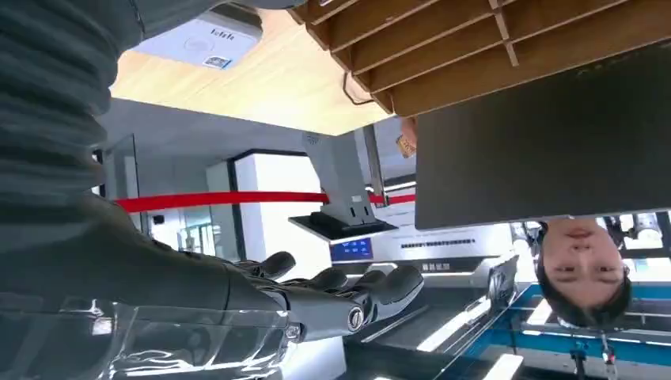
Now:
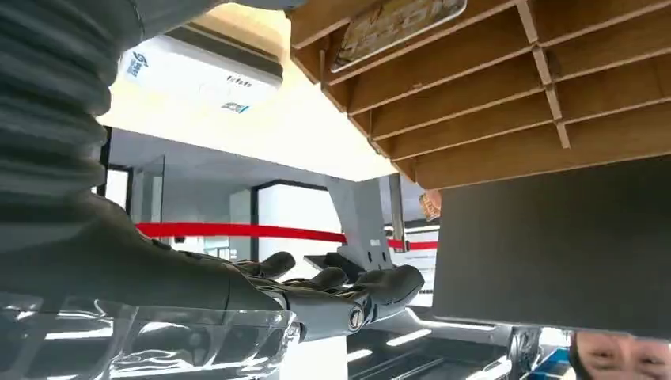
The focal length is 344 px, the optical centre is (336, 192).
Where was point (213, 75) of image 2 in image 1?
[198, 29]
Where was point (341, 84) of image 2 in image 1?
[324, 23]
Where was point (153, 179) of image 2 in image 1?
[124, 159]
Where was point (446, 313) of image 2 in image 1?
[427, 224]
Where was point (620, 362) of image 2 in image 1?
[579, 273]
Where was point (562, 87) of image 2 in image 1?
[507, 10]
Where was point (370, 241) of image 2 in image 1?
[352, 197]
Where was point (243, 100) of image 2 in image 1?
[226, 54]
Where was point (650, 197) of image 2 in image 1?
[586, 105]
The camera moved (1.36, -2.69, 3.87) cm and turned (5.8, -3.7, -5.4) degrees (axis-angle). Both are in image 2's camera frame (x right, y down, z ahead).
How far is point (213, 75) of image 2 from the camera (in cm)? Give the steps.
In image 1: (198, 29)
Lens distortion: small
Without the rotation = (198, 29) rotated by (-5.8, 3.7, 5.4) degrees = (242, 62)
Shift in x = 242 - 213 = 29 px
Pixels from centre = 242 - 336 = -94 px
Depth = (focal length × move right - pixels from centre × move ahead) / shift = (344 × 1.36 - (-94) × 3.87) / 29 = (467.84 - (-363.78)) / 29 = 831.62 / 29 = 28.7 cm
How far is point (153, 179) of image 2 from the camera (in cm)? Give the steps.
In image 1: (124, 159)
Lens distortion: small
Without the rotation = (124, 159) rotated by (-5.8, 3.7, 5.4) degrees = (157, 177)
Shift in x = 157 - 153 = 4 px, too small to triangulate
Depth ≈ 302.8 cm
